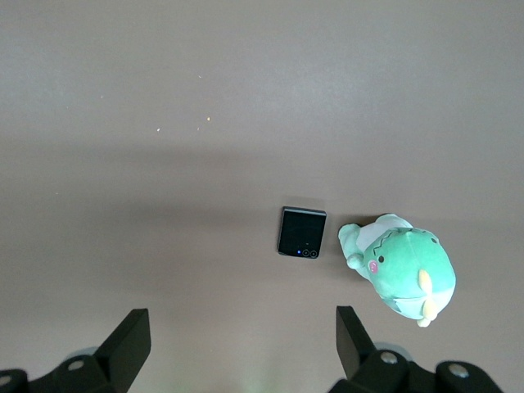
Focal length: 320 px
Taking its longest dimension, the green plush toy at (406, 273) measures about 6.1 in.
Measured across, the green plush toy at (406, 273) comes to 3.8 in.
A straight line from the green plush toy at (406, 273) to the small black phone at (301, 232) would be 7.7 in long.
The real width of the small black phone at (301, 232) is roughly 2.9 in.
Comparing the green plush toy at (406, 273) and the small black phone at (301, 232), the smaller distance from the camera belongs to the green plush toy.
